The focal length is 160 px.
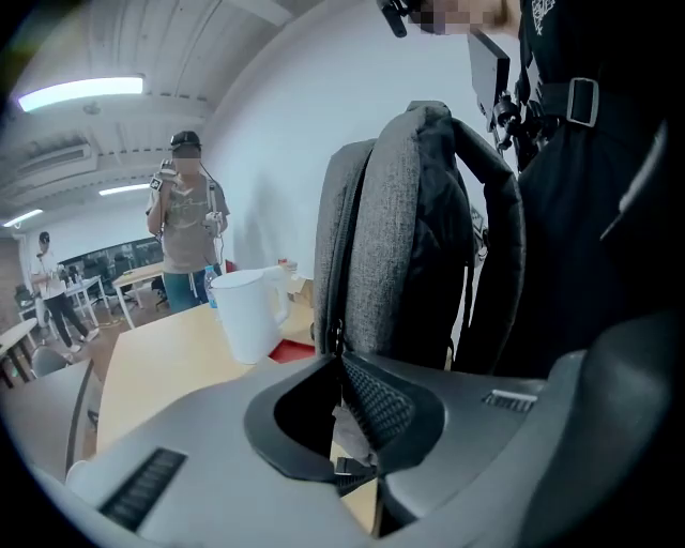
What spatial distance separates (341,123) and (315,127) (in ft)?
0.577

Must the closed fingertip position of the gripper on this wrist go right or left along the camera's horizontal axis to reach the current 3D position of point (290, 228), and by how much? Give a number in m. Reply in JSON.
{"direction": "left", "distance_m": 0.319}

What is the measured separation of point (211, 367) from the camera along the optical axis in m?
0.330

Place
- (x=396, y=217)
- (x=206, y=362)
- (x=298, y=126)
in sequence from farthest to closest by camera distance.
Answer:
(x=298, y=126) → (x=206, y=362) → (x=396, y=217)

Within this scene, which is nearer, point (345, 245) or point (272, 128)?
point (345, 245)

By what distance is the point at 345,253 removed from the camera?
0.336 feet

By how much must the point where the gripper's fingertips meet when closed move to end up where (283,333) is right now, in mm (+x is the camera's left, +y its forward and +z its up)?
(203, 396, -148)

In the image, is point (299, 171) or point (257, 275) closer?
point (257, 275)

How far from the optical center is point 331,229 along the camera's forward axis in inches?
4.10

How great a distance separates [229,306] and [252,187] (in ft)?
3.850

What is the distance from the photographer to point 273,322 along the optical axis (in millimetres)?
425

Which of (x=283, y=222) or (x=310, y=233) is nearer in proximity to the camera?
(x=310, y=233)

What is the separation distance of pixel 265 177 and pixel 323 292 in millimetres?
1228

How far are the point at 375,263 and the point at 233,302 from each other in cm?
35.0

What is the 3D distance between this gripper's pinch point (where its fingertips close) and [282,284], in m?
0.433

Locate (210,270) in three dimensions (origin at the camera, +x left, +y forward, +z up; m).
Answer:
(0.489, 0.507, 0.012)

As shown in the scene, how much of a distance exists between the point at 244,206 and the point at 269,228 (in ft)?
1.399

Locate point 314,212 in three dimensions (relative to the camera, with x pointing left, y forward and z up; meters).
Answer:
(0.144, 0.816, 0.323)

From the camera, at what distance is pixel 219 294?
31.2 cm

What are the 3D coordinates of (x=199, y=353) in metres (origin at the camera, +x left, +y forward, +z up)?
(0.433, 0.369, -0.246)

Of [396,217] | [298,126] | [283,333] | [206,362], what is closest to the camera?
[396,217]

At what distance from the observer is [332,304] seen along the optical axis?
0.105 m

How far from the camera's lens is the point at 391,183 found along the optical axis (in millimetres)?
91

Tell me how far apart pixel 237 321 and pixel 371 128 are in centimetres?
84.7

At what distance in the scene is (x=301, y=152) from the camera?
770 millimetres

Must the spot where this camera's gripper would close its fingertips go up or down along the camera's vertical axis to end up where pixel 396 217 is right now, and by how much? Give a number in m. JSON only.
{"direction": "up", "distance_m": 0.087}

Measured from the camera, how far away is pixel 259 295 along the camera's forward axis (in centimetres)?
37.2
